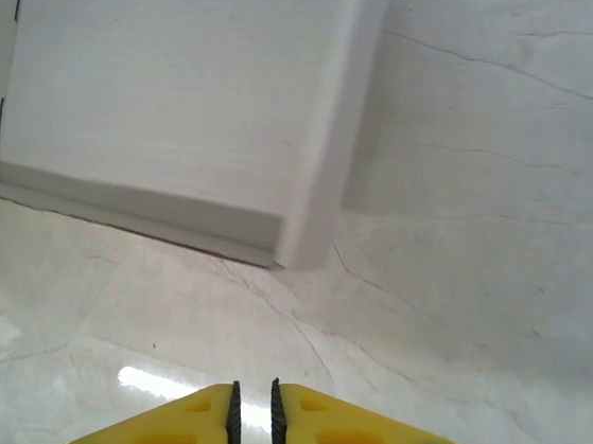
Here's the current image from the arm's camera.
<question>How far ahead of your fingertips is the box located at column 191, row 120, counting only the way the gripper faces? Use mm. Return JSON.</question>
<answer>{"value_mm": 125}</answer>
<question>Going by the picture from the wrist, should the gripper shift up or shift down to point at the box located at column 191, row 120? Return JSON.</question>
<answer>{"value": "up"}</answer>
<question>How far left or right of the fingertips is the box located at column 191, row 120? Use mm. Return JSON. Count right as positive.</question>
<answer>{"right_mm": -28}</answer>
